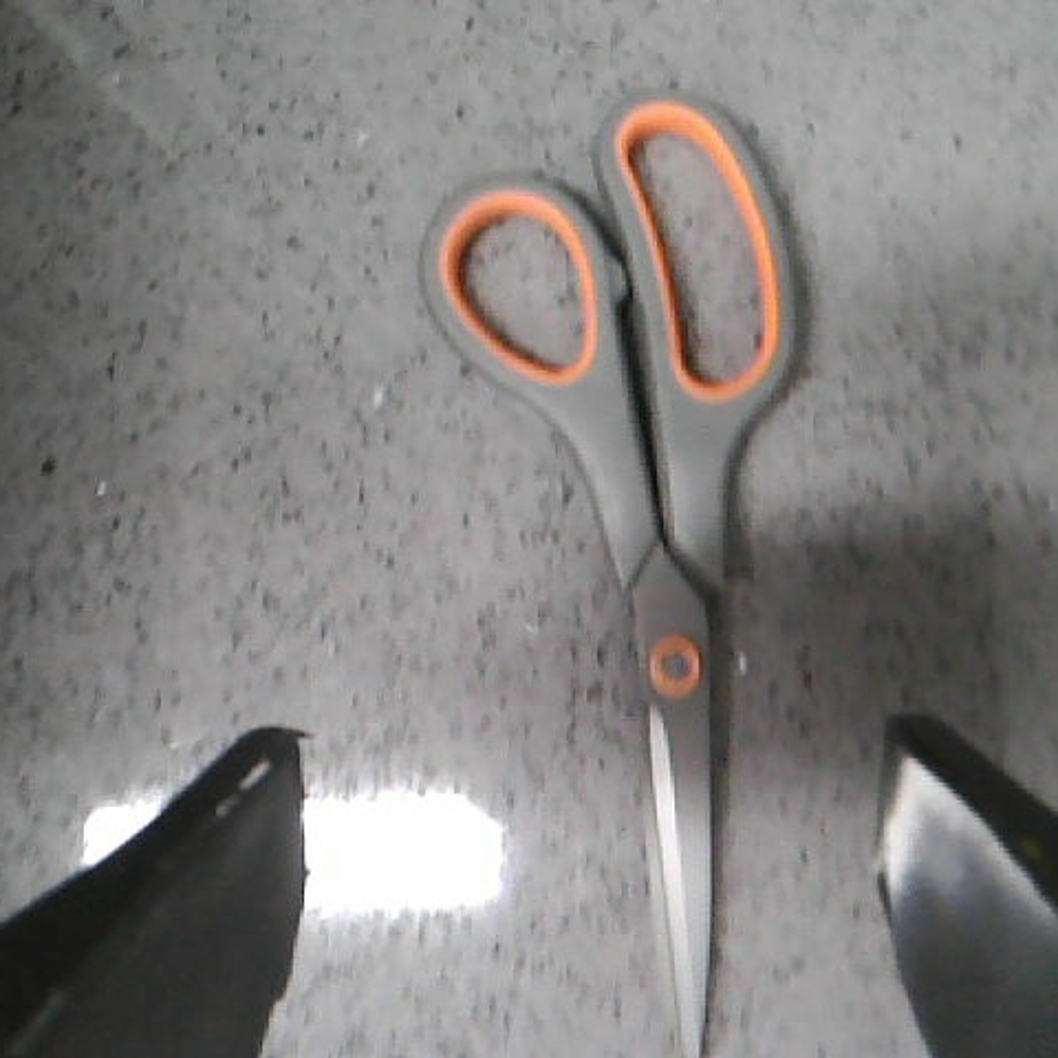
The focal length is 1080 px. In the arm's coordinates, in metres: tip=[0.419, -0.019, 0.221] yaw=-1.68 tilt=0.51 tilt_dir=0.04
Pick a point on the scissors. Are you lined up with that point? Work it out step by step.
Scissors: at (653, 428)
Where the gripper would land: (640, 730)
Error right in the picture ~ 0.005 m
Error up in the picture ~ 0.063 m
Picture right, in the arm's axes = (cos(yaw), sin(yaw)) = (cos(-1.68), sin(-1.68)) = (-0.109, -0.994)
Picture up, in the arm's axes = (-sin(yaw), cos(yaw)) = (0.994, -0.109)
Move = error right * picture right + error up * picture up = 0.005 * (-0.109, -0.994) + 0.063 * (0.994, -0.109) = (0.062, -0.012) m
New position = tip + move = (0.419, -0.019) + (0.062, -0.012) = (0.481, -0.031) m
Length of the move = sqrt(0.062**2 + (-0.012)**2) = 0.063 m
Lined up (within 0.02 m)? 0.063 >= 0.02, so no
